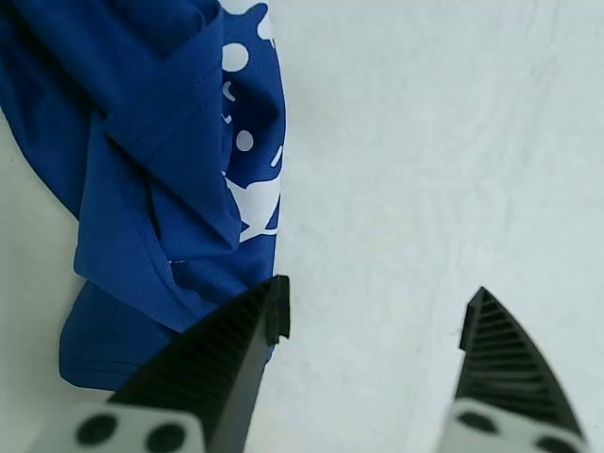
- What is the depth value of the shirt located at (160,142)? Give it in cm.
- 14.2 cm
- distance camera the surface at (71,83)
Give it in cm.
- 17.1 cm
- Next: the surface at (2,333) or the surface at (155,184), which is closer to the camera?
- the surface at (155,184)
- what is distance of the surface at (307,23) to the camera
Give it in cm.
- 17.5 cm
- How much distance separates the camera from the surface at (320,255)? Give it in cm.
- 20.9 cm
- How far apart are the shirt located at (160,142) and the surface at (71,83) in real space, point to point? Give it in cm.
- 6.2 cm
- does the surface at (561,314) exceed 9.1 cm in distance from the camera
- yes
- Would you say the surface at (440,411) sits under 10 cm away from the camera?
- no
